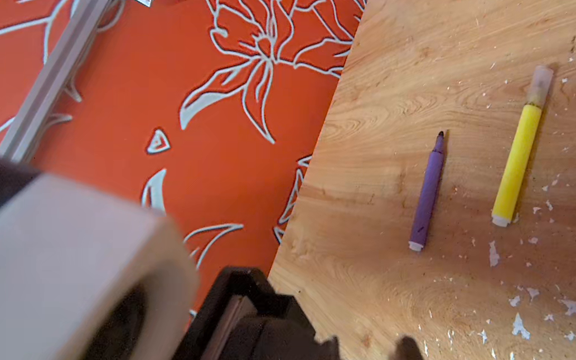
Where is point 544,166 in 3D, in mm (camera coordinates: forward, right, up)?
(262, 203, 9)

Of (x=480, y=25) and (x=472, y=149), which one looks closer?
(x=472, y=149)

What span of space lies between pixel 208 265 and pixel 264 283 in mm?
613

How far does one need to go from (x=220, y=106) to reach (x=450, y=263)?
1.755 feet

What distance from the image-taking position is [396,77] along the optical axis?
0.54 m

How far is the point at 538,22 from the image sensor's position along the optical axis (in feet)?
1.02

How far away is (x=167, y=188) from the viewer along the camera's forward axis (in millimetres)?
717

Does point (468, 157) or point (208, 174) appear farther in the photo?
point (208, 174)

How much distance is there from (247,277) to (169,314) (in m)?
0.06

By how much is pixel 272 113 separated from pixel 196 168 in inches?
6.82

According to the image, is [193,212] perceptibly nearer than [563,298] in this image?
No

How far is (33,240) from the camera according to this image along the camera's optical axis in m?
0.06

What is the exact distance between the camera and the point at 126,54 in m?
0.69

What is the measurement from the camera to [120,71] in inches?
27.14

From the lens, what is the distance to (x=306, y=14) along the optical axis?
79.0cm

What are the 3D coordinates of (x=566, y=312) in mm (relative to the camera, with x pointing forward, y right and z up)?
(219, 180, -81)

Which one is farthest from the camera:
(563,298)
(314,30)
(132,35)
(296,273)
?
(314,30)

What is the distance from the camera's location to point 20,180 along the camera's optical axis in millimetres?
61

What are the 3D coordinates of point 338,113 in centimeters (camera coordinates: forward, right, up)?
(70.5, 9.9, 12.0)

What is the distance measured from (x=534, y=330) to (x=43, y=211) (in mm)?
282

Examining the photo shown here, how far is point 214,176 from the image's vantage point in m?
0.74

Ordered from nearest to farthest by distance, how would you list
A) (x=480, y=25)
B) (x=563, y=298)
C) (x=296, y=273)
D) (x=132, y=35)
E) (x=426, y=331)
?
1. (x=563, y=298)
2. (x=426, y=331)
3. (x=480, y=25)
4. (x=296, y=273)
5. (x=132, y=35)

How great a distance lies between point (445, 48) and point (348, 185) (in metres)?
0.23
